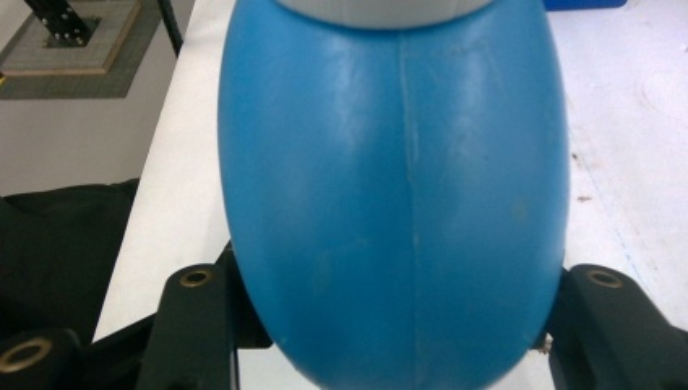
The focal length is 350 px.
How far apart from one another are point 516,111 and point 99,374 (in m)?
0.08

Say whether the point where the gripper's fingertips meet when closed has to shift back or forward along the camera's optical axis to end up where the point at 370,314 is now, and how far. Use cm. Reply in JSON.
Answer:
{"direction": "back", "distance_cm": 5.2}

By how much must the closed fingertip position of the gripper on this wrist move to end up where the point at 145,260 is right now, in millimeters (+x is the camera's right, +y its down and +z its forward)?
(-130, 34, 102)

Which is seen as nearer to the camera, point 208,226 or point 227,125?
point 227,125

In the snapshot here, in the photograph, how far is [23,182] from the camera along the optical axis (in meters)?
1.07

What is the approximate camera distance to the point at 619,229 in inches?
8.02

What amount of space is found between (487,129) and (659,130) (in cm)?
26.7

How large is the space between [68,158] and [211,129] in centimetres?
114.3

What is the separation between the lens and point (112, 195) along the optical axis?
0.35 m

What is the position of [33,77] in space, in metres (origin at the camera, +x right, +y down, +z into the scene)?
(-1.153, -0.436, 1.303)

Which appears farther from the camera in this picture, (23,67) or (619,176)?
(23,67)

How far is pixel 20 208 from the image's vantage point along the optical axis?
335mm

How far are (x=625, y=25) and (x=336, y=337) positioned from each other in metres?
0.37

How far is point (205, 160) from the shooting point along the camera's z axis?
24.8cm

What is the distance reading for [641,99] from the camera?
250mm

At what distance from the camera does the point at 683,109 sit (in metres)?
0.24

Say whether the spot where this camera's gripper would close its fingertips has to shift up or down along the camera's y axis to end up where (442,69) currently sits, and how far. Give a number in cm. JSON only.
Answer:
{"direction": "up", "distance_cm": 2.4}

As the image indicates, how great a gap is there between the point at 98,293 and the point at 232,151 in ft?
1.10

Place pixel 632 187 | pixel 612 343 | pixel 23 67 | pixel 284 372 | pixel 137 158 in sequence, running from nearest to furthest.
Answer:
pixel 612 343 < pixel 284 372 < pixel 632 187 < pixel 137 158 < pixel 23 67

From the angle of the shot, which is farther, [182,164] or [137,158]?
[137,158]

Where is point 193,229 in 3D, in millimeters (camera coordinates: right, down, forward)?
(-94, 22, 222)

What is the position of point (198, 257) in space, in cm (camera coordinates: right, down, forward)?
(-8.7, 3.8, 21.3)

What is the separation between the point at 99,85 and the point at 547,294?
1560 mm

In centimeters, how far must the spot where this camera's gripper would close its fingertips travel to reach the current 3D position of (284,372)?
11.4

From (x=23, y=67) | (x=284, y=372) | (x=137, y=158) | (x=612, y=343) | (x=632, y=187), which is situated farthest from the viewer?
(x=23, y=67)

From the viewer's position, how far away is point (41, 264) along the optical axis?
1.015 ft

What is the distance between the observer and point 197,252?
21.4 centimetres
